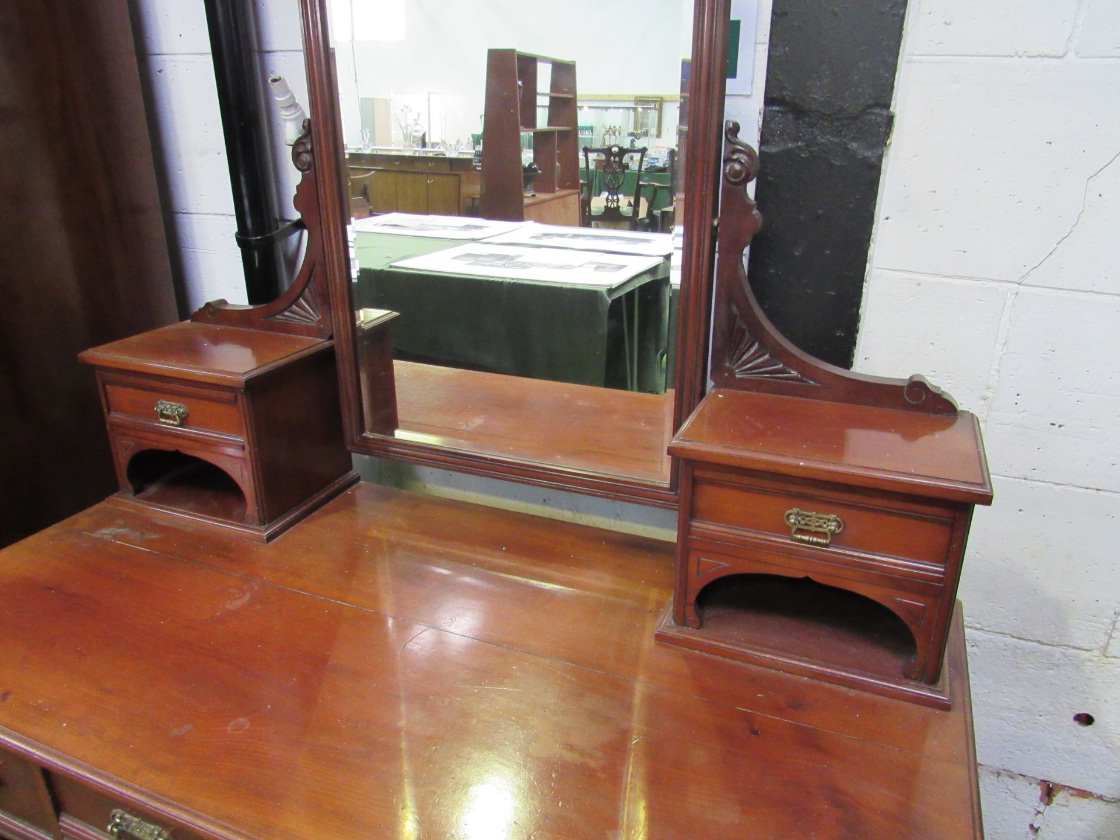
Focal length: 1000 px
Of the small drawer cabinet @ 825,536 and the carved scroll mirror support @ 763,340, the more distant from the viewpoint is the carved scroll mirror support.
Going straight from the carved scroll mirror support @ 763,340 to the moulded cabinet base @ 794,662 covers 0.285 m.
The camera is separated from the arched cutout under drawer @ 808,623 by 0.862 m.
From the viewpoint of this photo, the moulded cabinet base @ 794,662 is 0.820 m away.
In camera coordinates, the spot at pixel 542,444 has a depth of 1.033 m.
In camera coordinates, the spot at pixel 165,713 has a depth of 0.779 m.
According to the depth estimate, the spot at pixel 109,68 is 1.109 m from the camera.
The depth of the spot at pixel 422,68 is 0.972 m.
